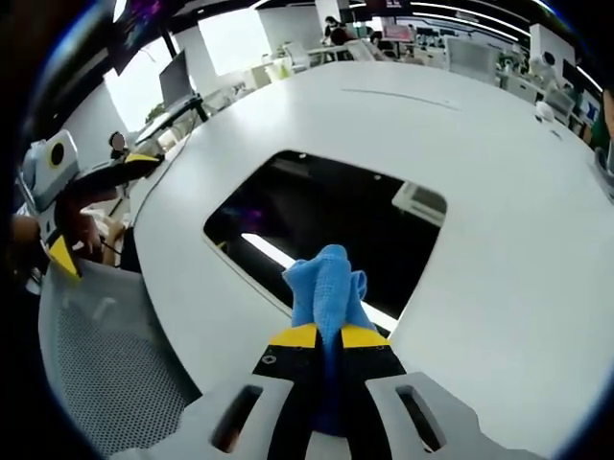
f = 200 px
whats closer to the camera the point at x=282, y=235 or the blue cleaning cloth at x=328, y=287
Between the point at x=282, y=235 and the blue cleaning cloth at x=328, y=287, the one closer to the camera is the blue cleaning cloth at x=328, y=287.
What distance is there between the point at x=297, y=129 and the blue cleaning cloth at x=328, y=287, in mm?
The Euclidean distance from the point at x=297, y=129 to the blue cleaning cloth at x=328, y=287 measures 296mm.
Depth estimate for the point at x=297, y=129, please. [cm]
The range from the camera to the point at x=297, y=129 is 31.4cm.
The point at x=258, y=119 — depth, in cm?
The z-distance from the camera to the point at x=258, y=119 is 40.4cm.
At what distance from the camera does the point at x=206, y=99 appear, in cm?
The z-distance from the camera to the point at x=206, y=99 is 159.2cm.
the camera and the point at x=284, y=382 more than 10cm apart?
no
